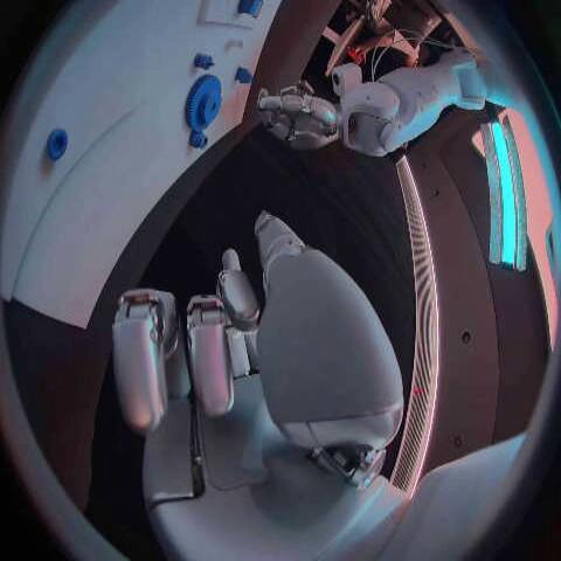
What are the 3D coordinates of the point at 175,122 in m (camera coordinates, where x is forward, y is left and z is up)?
(0.119, 0.111, 0.141)

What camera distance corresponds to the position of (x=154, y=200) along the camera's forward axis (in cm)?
15.9

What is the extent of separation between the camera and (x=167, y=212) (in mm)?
217

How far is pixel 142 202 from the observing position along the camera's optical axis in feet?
0.449

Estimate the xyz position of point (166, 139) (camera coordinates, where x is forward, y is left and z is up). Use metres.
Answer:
(0.122, 0.121, 0.125)

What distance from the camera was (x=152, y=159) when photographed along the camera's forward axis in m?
0.119

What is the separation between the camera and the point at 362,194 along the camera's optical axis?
1.048 meters

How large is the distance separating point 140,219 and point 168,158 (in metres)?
0.069

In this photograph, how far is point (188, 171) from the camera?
221 mm

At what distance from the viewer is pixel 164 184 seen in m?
0.163

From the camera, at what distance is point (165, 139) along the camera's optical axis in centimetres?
12.1

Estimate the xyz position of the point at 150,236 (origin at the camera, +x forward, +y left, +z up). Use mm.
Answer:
(194, 195, 55)

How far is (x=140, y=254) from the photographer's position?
184 millimetres

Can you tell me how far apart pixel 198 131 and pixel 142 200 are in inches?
3.91
